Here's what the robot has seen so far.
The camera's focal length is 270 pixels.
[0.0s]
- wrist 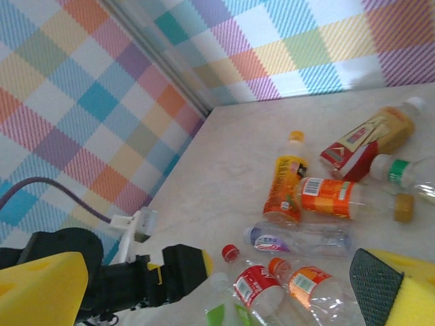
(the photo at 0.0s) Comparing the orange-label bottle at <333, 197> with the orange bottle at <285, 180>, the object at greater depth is the orange bottle.
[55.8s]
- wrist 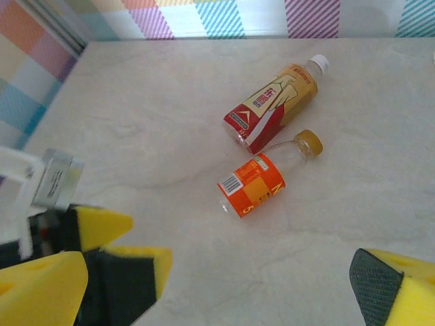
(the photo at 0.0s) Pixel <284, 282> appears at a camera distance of 0.407 meters.
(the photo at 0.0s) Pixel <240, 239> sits 0.536 meters from the camera.
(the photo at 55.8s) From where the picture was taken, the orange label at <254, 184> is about 0.343 meters away.
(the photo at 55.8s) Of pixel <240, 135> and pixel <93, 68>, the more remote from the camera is pixel <93, 68>.
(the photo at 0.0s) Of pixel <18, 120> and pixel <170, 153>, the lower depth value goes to pixel <18, 120>.
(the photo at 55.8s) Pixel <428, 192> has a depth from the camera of 0.324 meters.
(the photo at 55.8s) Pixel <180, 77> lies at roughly 0.555 meters from the camera.
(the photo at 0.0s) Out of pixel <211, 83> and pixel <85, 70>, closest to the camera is pixel <85, 70>.
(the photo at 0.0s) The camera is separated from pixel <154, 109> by 0.891 meters.
